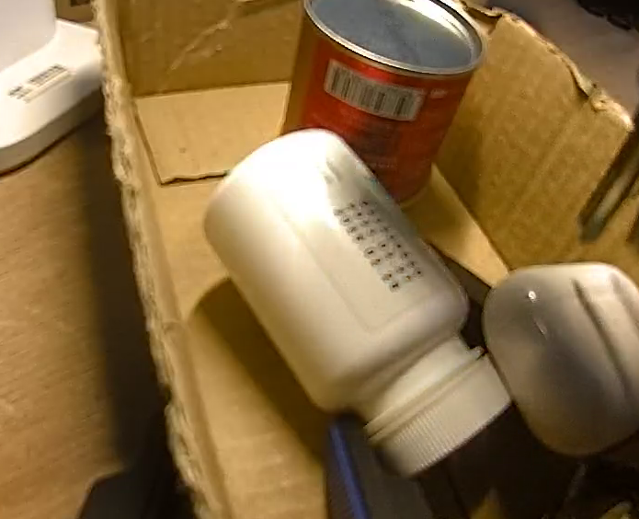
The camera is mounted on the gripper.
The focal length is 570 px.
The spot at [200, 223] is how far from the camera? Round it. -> Roughly 0.17 m.
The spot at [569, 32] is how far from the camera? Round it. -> Roughly 0.39 m.
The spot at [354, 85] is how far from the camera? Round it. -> Roughly 0.15 m.
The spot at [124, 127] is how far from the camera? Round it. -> Roughly 0.09 m.
